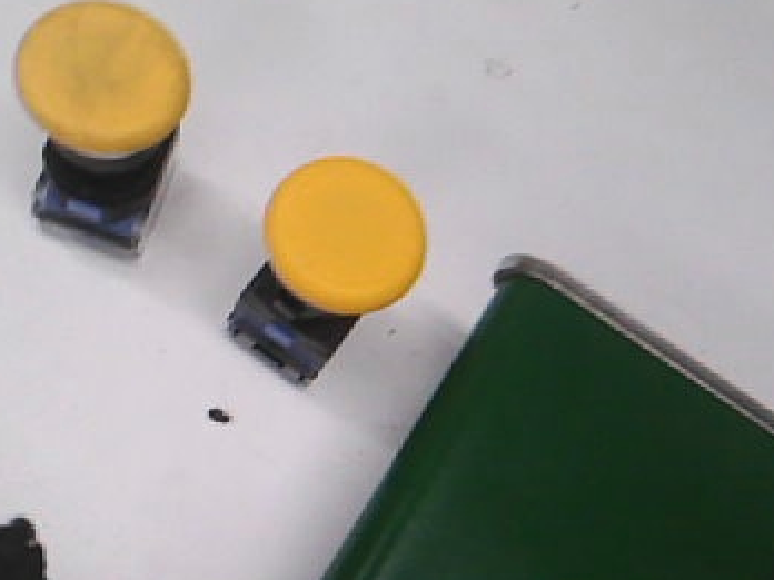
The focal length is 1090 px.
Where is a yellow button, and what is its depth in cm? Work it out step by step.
Pixel: (101, 72)
Endpoints: (16, 77), (190, 77)
Apparent size = 190 - 16 = 174 px
Actual size: about 3.7 cm
Distance = focal length * actual size / apparent size = 1090 * 3.7 / 174 = 23.2 cm
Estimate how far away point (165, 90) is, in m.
0.248
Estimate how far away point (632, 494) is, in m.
0.256
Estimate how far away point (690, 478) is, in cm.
26.1
